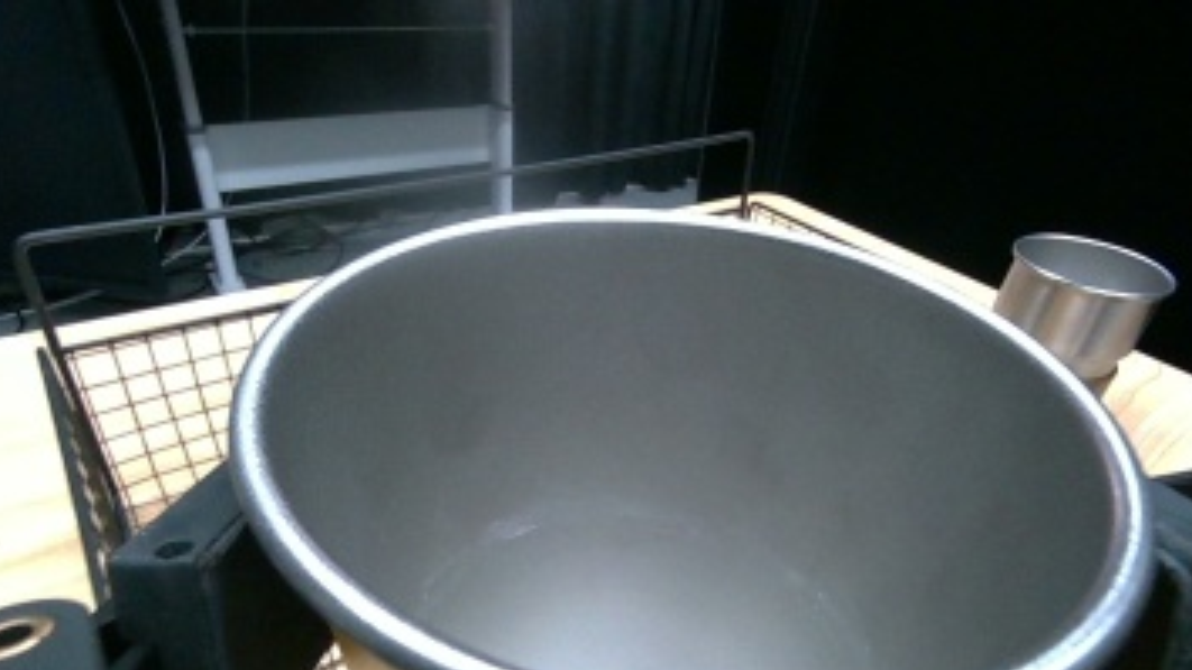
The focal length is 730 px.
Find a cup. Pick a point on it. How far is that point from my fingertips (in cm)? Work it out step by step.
Where the fingertips would meet: at (649, 446), depth ≈ 11.2 cm
Cup: at (1085, 291), depth ≈ 36.1 cm
Ahead = object depth − fingertip depth = 36.1 − 11.2 = 24.9 cm
Right of the fingertips ≈ 24.2 cm
Down from the fingertips ≈ -6.2 cm
Distance = √(ahead² + right² + down²) = √(24.9² + 24.2² + (-6.2)²) = 35.3 cm
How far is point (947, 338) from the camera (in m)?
0.095
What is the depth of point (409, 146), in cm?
182.6
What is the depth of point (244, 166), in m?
1.652
